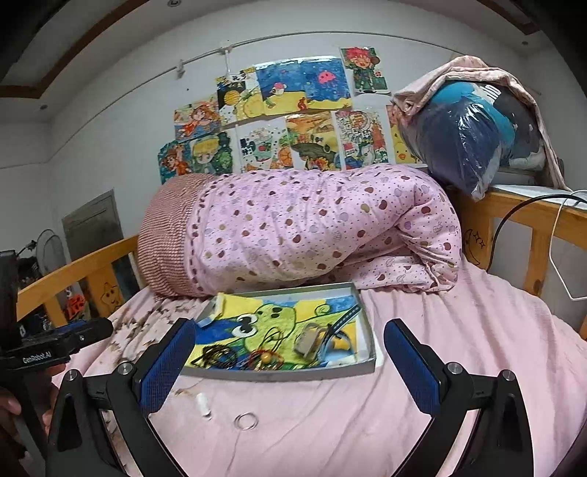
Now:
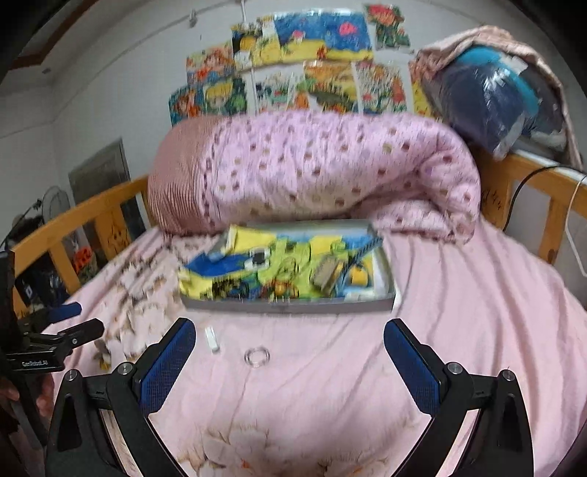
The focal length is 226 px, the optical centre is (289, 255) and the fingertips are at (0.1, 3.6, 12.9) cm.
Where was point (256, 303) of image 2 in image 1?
[244, 371]
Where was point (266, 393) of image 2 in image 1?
[255, 454]
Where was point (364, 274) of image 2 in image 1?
[345, 340]
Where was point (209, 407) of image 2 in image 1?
[202, 467]
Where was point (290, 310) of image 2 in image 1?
[275, 377]
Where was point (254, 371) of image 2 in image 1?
[243, 435]
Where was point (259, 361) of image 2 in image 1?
[248, 425]
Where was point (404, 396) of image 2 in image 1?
[384, 454]
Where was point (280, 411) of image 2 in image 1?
[268, 470]
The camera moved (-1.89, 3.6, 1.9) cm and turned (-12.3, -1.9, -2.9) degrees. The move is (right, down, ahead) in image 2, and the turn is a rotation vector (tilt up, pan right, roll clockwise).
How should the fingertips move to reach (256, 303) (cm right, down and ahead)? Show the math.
In image 1: (244, 371)
Lens distortion: too large to triangulate
Estimated depth ≈ 31.8 cm
Right of the camera ≈ -4.8 cm
Down from the camera ≈ 7.0 cm
Offset = (right, down, depth) - fingertips = (-4.8, 7.0, 31.8) - (0.1, 3.6, 12.9) = (-4.9, 3.4, 18.9) cm
If I closed now, would that point be between the fingertips? no
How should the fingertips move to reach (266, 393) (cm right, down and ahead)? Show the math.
In image 1: (255, 454)
Lens distortion: too large to triangulate
Estimated depth ≈ 21.9 cm
Right of the camera ≈ -2.6 cm
Down from the camera ≈ 15.4 cm
Offset = (right, down, depth) - fingertips = (-2.6, 15.4, 21.9) - (0.1, 3.6, 12.9) = (-2.7, 11.8, 9.0) cm
If I closed now, would that point be between the fingertips? no
